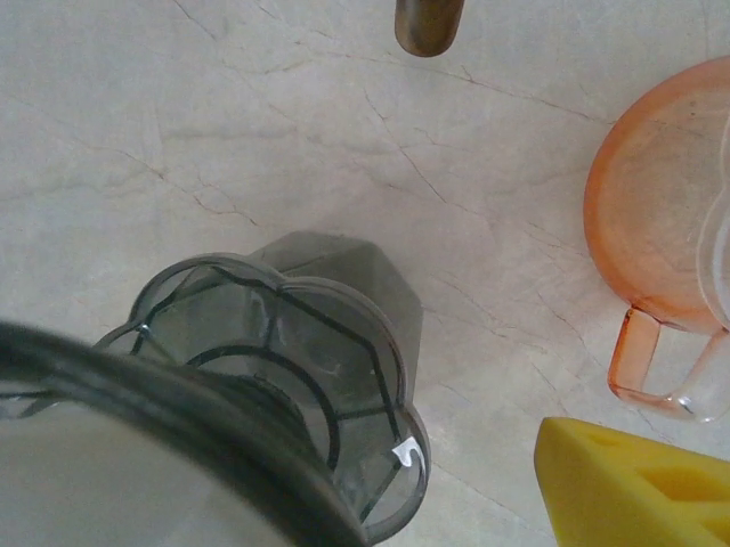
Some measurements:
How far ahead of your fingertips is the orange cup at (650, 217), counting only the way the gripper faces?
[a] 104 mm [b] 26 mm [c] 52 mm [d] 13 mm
a

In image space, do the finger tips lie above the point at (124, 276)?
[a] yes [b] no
b

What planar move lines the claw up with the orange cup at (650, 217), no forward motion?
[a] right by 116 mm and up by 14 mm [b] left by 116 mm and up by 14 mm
a

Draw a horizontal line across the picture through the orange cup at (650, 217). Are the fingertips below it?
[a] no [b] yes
b

